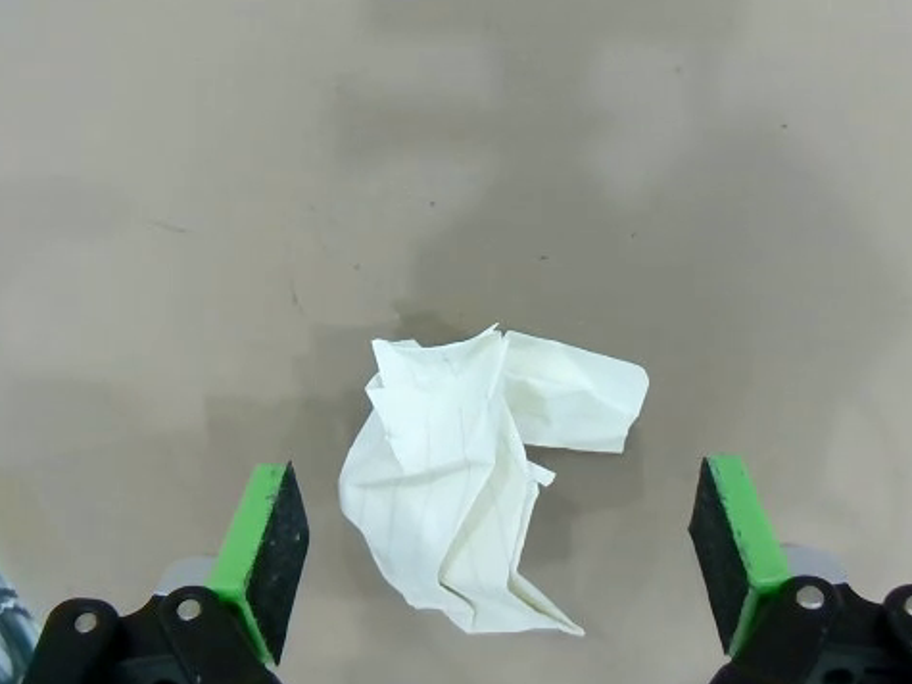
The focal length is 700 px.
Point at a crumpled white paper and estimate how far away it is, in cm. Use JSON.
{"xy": [482, 465], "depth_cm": 12.9}
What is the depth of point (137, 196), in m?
0.151
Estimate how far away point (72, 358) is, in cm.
16.3
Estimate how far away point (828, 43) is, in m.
0.136
